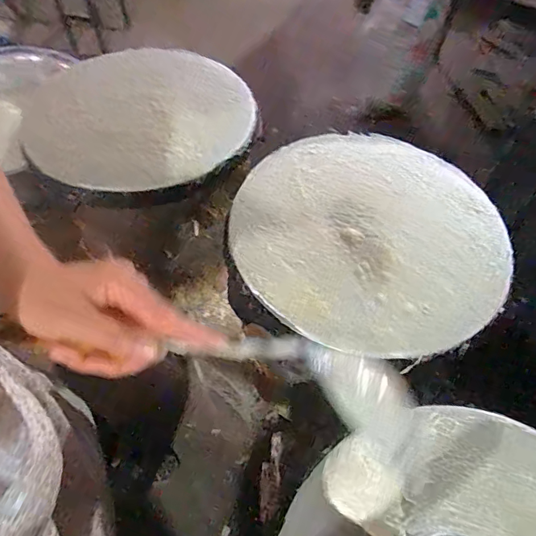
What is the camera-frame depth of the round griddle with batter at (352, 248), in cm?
60.5
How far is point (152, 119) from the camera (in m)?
0.751
